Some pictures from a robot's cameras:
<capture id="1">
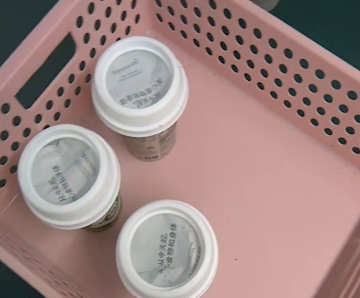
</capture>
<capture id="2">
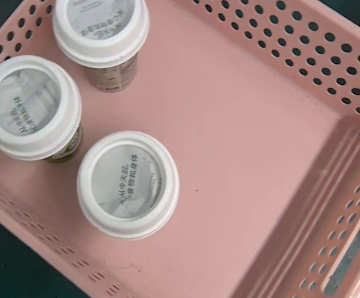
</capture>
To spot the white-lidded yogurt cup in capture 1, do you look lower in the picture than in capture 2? yes
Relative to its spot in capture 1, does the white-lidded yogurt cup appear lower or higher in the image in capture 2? higher
